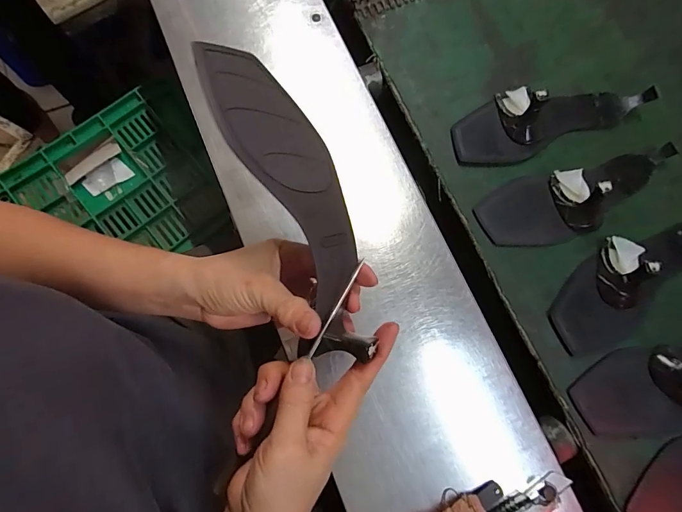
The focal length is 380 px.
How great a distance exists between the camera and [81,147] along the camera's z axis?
25.87 inches

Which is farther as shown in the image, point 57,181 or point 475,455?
point 57,181

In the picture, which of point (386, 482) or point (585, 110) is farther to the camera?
point (585, 110)

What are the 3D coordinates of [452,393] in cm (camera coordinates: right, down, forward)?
(10.6, 13.1, 36.0)

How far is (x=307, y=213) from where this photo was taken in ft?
0.82

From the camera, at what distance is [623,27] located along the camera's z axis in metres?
0.51

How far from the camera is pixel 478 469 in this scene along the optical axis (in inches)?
13.70

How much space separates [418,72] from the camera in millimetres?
473

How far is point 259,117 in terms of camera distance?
0.25 m

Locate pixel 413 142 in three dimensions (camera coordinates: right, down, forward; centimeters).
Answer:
(8.7, -13.7, 45.3)

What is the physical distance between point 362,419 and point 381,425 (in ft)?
0.06

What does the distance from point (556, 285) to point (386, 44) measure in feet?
1.17

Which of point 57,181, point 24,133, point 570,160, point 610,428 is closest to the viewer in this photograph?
point 610,428

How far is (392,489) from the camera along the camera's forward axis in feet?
1.12

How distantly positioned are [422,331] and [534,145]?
0.875 ft

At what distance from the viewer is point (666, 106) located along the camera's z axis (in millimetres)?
476

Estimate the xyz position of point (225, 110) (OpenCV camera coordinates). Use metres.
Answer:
(-0.072, -0.090, 0.234)

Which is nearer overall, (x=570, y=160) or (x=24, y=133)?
(x=570, y=160)

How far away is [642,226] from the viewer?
0.44 m

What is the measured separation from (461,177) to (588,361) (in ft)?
0.78

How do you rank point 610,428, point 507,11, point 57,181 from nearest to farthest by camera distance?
point 610,428 → point 507,11 → point 57,181

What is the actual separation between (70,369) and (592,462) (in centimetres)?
44.9

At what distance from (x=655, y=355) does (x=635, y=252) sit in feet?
0.36
